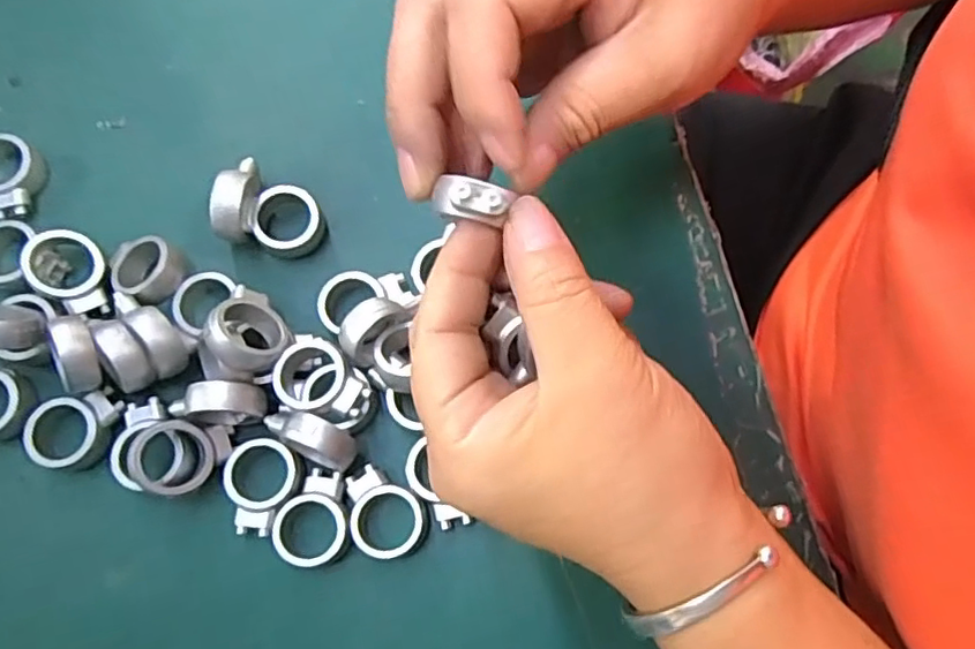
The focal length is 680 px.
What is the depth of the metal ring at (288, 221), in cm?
26.4
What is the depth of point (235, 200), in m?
0.253
